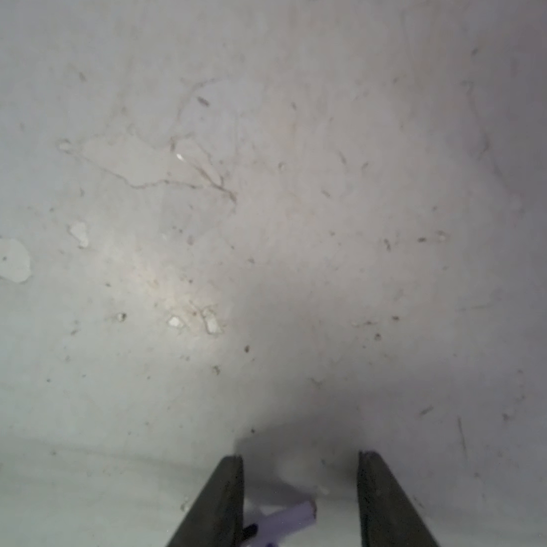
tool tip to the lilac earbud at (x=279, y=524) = 0.02 m.
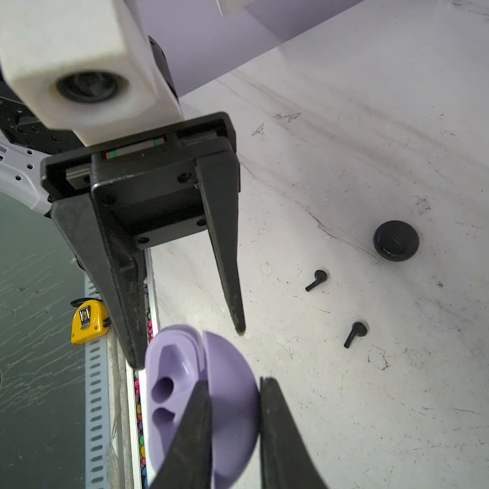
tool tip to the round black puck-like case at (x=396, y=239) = 0.31 m.
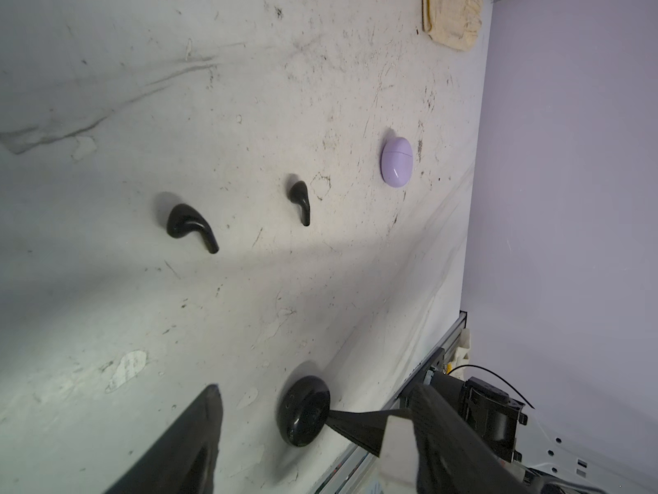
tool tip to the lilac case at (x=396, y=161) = 0.25 m.
